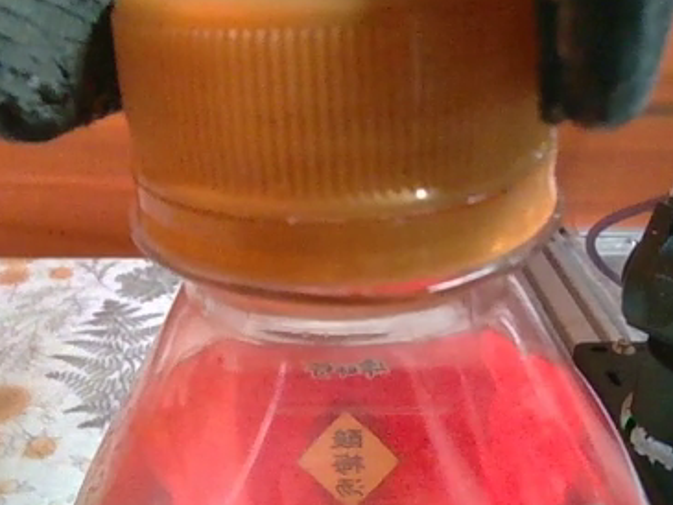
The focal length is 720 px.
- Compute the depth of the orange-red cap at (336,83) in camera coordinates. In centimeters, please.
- 5.6 centimeters
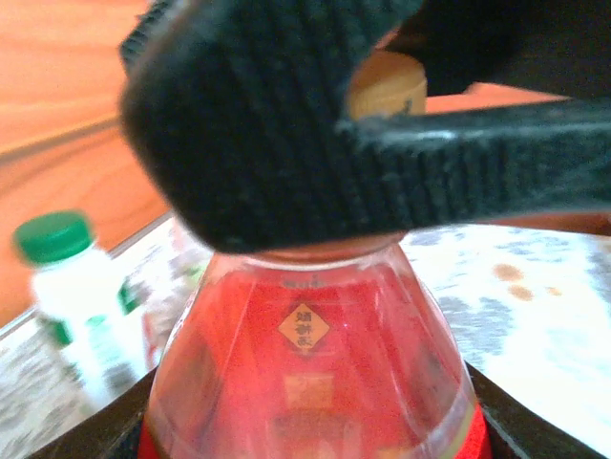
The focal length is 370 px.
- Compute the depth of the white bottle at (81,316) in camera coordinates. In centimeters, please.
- 23.0 centimeters
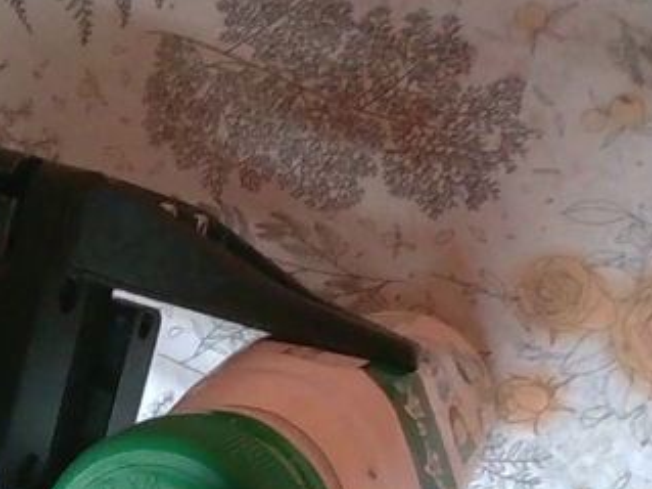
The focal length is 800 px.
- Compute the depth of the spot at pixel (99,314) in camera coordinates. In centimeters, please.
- 18.8 centimeters
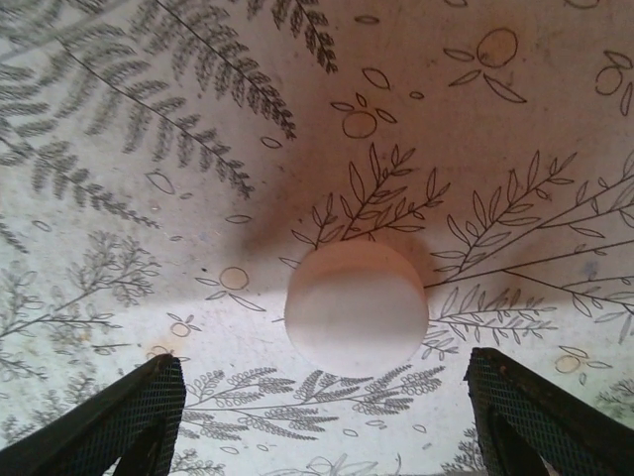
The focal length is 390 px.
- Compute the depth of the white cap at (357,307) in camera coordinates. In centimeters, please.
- 10.4 centimeters
